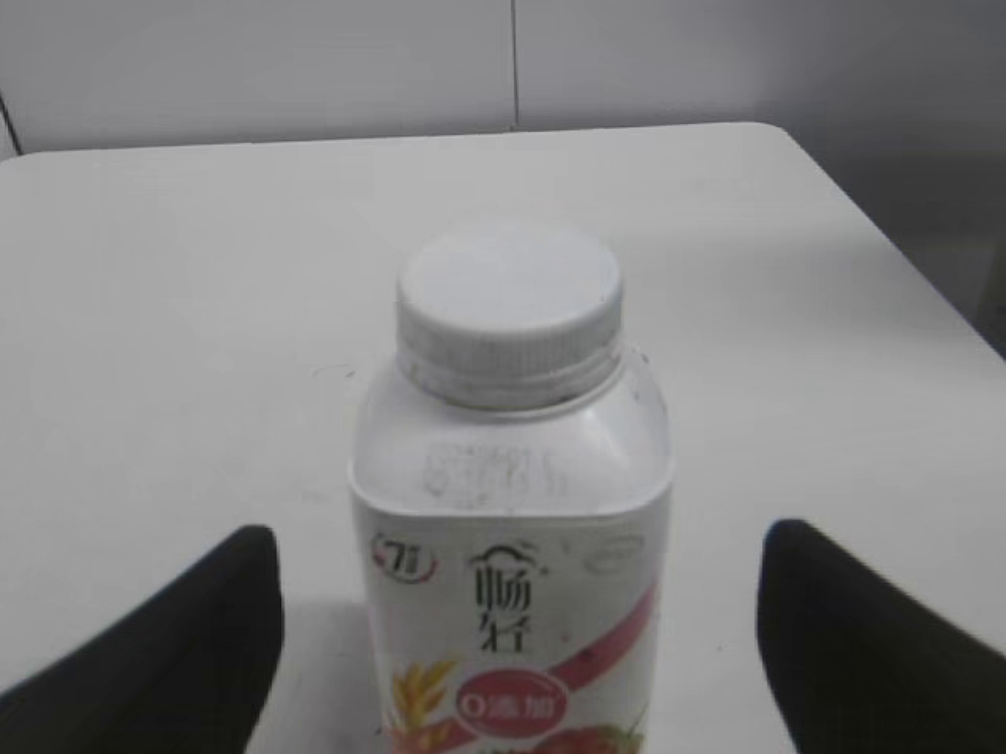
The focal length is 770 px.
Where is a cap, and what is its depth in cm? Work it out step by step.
Pixel: (508, 305)
Edges: (398, 316), (621, 316)
Size in pixels = 621 - 398 = 223 px
True size ≈ 3.7 cm
Distance = focal length · true size / size in pixels = 770 · 3.7 / 223 = 12.8 cm
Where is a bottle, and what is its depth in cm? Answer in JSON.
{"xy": [511, 467], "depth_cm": 12.5}
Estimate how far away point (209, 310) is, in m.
0.384
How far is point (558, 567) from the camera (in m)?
0.128
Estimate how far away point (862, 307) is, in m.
0.355
